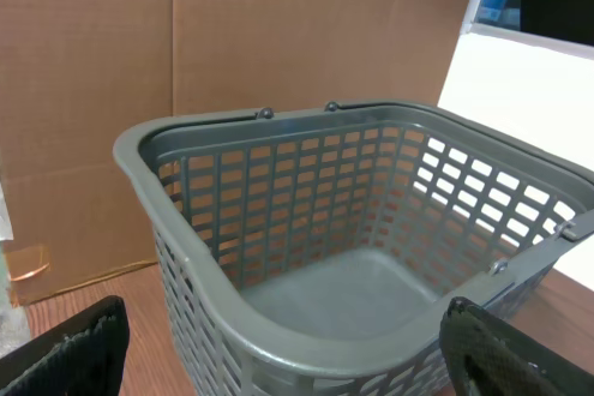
Where's the cardboard box at [109, 47] relative to you, gripper frame, all three ways in millimetres? Use signs: + is right and down and forward.
-186, -18, 364
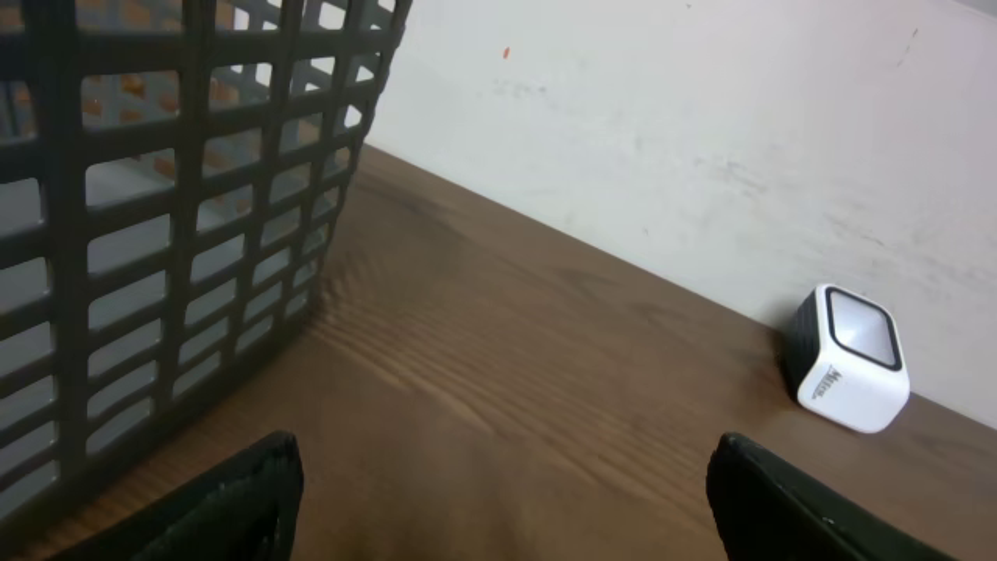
Where's the grey basket at [189, 106] relative to you, gripper frame, all three ways in millimetres? Positive means right and down and forward.
-86, -54, 75
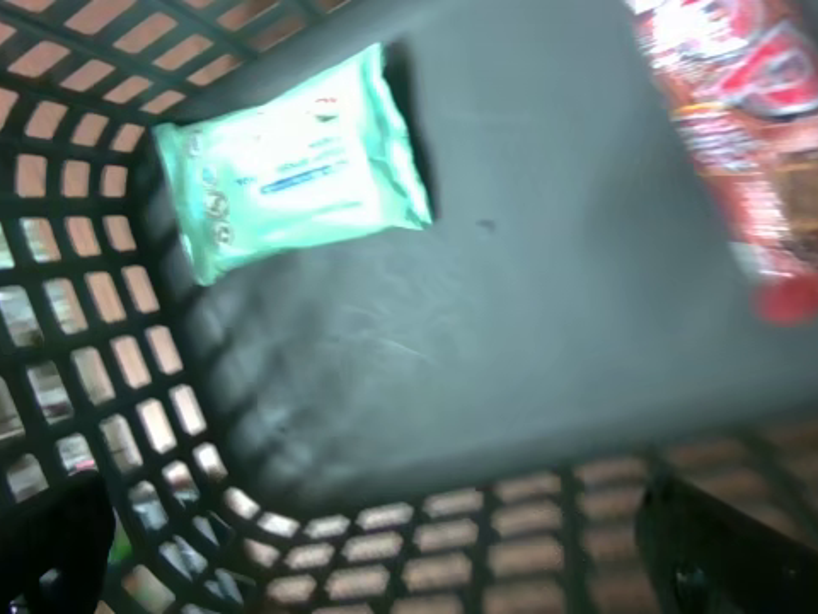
Where's the pale green packet at [292, 176] relative to you, gripper frame, all three ways in millimetres? Count right and down and forward as positive.
-37, -12, 196
